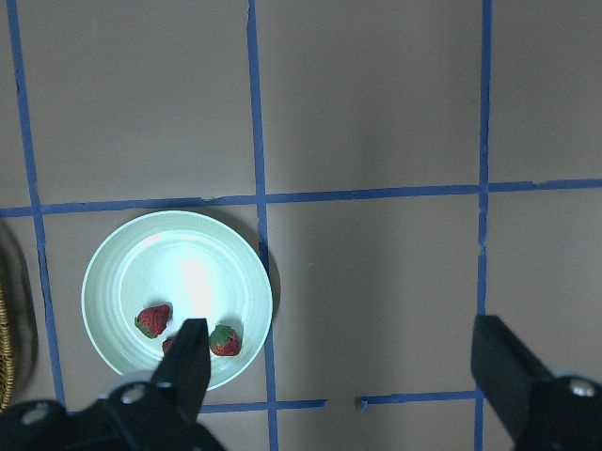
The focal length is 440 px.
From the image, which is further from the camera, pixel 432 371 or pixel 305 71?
pixel 432 371

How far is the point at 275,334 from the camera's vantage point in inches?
19.39

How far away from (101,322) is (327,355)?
0.250 meters

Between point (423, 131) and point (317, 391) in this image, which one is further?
point (317, 391)

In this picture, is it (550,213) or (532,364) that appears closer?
(532,364)

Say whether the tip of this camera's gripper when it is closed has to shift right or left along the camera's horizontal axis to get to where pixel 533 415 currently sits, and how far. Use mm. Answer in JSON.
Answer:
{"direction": "right", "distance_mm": 31}

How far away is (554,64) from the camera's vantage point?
18.02 inches

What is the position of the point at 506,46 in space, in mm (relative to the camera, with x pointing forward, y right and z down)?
(454, 206, -185)

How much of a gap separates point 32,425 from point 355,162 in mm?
408

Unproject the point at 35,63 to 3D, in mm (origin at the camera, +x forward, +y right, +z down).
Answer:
(448, -280, -165)

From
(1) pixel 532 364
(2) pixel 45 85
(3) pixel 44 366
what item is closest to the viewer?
(1) pixel 532 364

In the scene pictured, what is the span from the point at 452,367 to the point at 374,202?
212 mm

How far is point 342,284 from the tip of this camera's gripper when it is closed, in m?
0.329

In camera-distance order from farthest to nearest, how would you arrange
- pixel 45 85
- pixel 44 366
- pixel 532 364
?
pixel 44 366
pixel 45 85
pixel 532 364

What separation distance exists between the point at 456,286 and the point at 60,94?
1.538ft

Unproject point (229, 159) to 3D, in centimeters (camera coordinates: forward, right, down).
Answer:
(46.5, -8.4, -6.9)

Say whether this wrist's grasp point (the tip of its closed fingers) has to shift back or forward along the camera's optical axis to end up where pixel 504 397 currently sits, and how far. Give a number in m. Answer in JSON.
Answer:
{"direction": "back", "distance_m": 0.038}

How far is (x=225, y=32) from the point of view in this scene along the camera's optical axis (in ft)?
1.467

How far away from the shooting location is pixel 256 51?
45.0 cm

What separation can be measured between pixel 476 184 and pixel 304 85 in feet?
0.696

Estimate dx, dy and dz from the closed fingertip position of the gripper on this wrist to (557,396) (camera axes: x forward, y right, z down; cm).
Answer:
(-6.2, 4.4, 0.0)

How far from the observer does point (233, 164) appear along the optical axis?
1.528 ft

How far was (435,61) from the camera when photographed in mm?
455

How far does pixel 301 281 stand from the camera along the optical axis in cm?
48.5

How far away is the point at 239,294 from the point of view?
47.7 centimetres

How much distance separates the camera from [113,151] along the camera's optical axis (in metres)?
0.462

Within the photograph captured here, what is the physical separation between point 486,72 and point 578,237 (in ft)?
0.680
